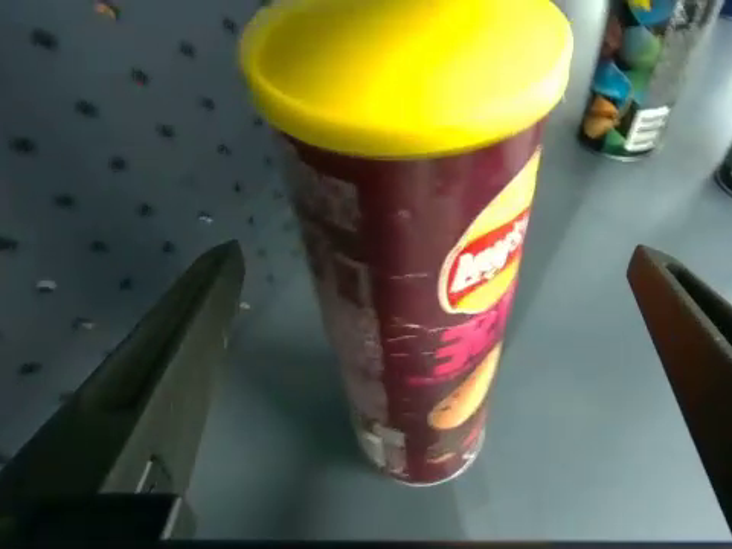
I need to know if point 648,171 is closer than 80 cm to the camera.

Yes.

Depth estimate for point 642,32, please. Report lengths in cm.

31.5

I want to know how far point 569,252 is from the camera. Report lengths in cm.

33.3

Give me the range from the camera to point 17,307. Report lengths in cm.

20.9

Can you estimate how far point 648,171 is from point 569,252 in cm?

11.6

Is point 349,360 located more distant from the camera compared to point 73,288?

No.

